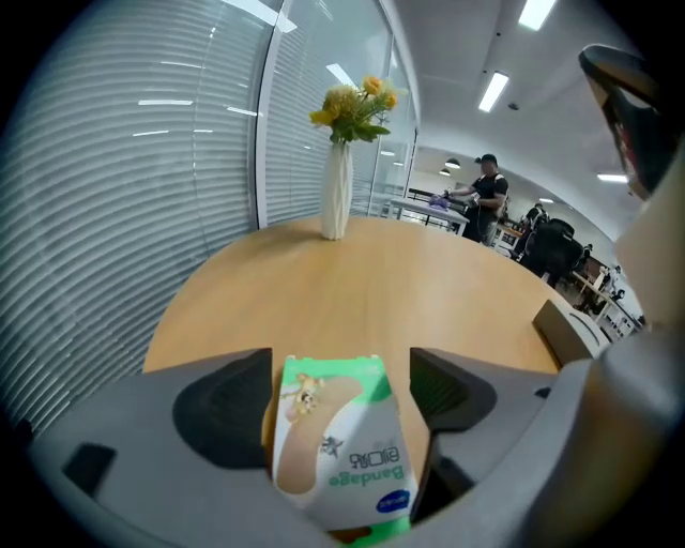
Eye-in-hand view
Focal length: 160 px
Q1. Can you tell how far the surface at [240, 193] is from the camera (metres)? Leave out the unit.
A1. 0.349

Q2. Between the surface at [324, 293] and the surface at [399, 183], what's closest to the camera?
A2. surface at [324, 293]

Q3. Can you tell me whether the surface at [338, 180] or the surface at [263, 189] is closer to the camera?
A3. surface at [338, 180]

Q4. What's the camera's distance to the surface at [318, 287] (metres)? Leave out the unit.
A4. 0.227

